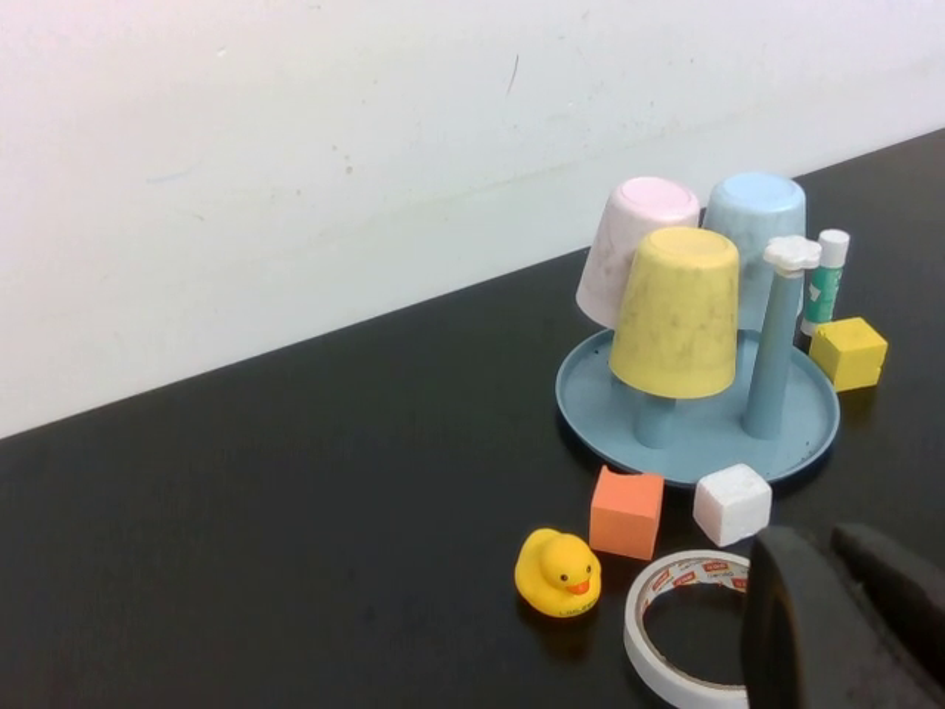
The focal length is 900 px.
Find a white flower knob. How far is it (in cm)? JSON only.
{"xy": [793, 256], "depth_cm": 54.1}
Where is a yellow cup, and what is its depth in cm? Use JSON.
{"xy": [678, 313], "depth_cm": 52.5}
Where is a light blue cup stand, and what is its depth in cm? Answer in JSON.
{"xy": [811, 429], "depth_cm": 63.3}
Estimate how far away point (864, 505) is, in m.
0.57
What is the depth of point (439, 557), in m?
0.54
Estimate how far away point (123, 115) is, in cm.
57.2
